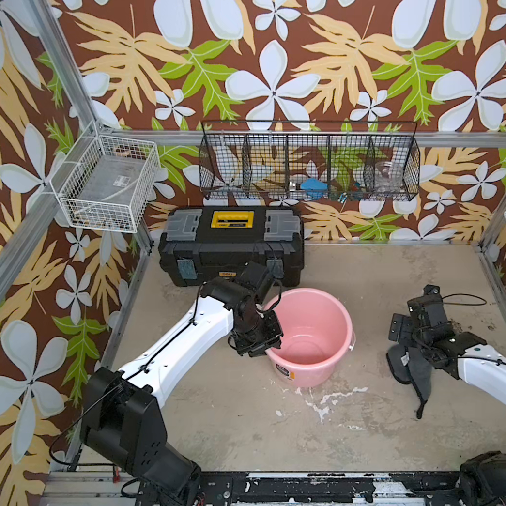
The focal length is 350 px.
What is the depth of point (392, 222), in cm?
120.9
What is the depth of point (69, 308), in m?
0.853
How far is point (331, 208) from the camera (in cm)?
117.0
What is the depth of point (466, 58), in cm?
81.3
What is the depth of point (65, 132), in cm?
84.2
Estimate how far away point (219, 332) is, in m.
0.555
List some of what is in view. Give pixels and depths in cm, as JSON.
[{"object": "black wire basket", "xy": [288, 158], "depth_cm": 99.0}, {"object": "black yellow toolbox", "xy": [203, 246], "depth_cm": 98.3}, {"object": "blue item in basket", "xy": [314, 188], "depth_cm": 96.2}]
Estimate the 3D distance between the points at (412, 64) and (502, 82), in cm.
22.9
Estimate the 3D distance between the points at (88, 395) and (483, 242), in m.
1.250
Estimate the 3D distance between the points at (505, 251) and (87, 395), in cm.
122.3
